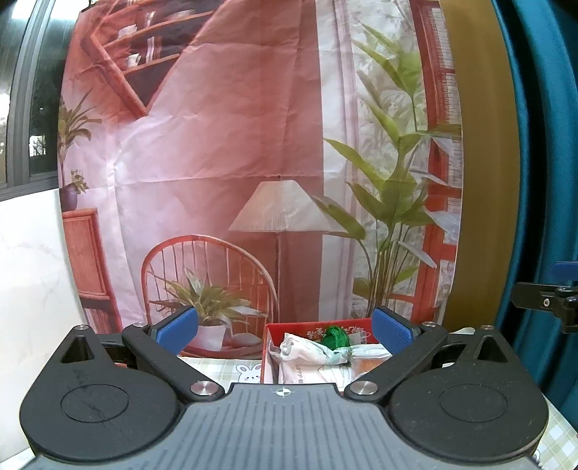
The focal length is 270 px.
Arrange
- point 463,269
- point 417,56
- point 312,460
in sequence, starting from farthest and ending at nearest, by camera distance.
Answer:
point 463,269 > point 417,56 > point 312,460

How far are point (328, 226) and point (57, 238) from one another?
0.94 m

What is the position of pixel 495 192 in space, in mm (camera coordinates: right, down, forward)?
(613, -130, 578)

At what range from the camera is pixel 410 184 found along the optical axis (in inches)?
23.63

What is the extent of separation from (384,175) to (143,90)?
65.8 centimetres

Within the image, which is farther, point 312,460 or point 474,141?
point 474,141

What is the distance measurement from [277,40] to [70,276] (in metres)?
1.03

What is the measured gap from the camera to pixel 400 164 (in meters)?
0.59

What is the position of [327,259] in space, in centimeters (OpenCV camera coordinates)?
(11.1, 5.3, 65.7)

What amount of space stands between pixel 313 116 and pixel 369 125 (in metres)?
0.14

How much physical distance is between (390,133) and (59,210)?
1064mm

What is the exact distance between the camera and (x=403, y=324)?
10.0 cm

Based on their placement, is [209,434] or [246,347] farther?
[246,347]

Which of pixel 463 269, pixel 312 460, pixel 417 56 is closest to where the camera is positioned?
pixel 312 460

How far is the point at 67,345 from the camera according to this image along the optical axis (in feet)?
0.21

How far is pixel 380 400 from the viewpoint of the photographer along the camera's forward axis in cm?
5.3

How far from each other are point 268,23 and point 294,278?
2.158 feet

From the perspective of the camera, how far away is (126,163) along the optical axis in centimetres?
61.6

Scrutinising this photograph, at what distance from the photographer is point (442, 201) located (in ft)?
1.96

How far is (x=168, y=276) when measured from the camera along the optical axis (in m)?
0.67

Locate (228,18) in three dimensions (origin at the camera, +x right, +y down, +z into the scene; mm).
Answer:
(-136, -551, 489)

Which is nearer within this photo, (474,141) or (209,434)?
(209,434)

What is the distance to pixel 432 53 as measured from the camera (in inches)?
19.51
